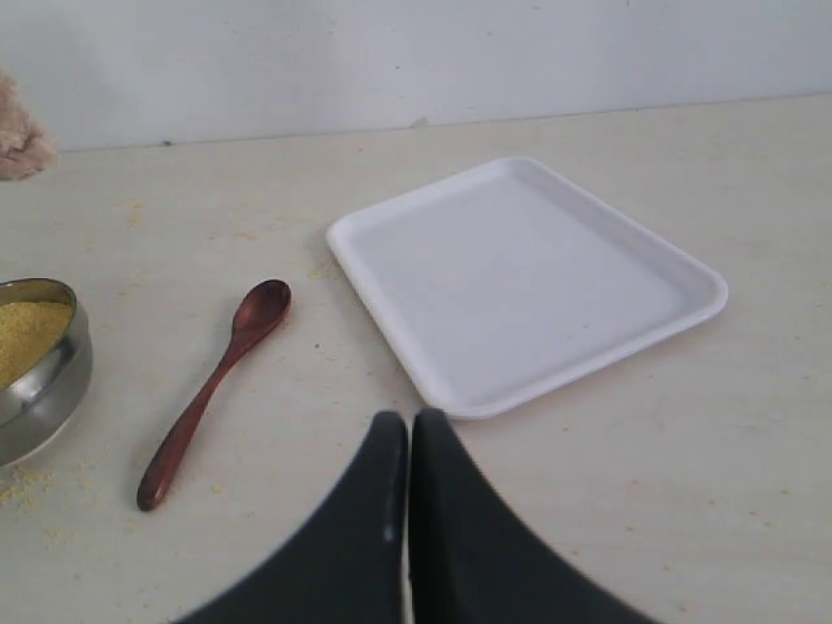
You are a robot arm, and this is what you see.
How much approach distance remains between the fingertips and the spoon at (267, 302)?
Approximately 324 millimetres
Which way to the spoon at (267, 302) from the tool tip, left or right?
Left
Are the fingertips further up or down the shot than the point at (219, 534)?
Up
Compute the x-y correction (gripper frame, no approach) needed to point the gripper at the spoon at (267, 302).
Left: 100 millimetres, down: 100 millimetres
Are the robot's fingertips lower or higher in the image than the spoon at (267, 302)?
Lower
